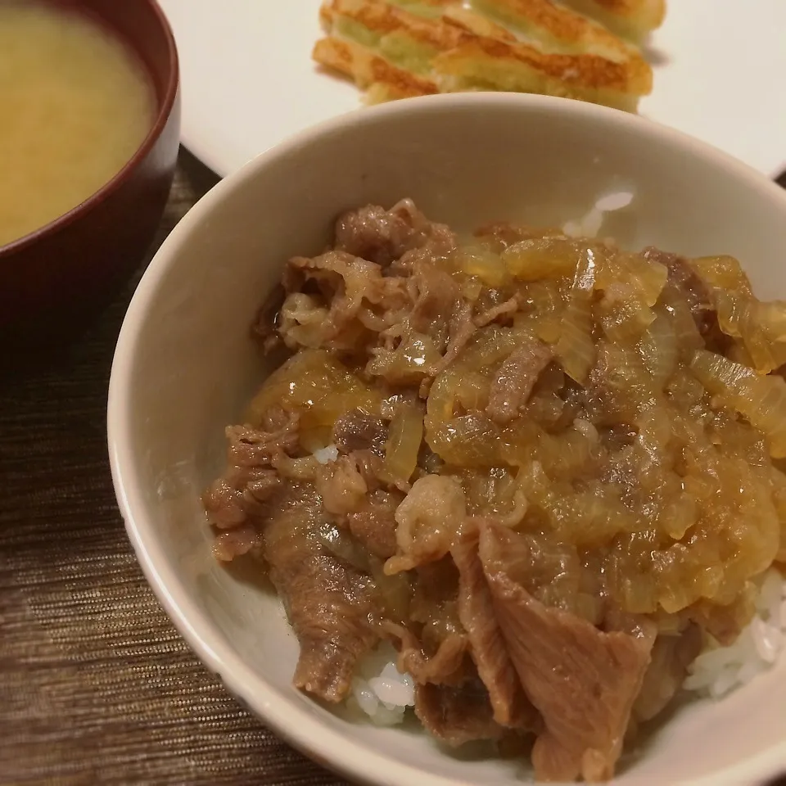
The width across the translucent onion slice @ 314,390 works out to 1.7 cm.
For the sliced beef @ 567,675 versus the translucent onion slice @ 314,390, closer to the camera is the sliced beef.
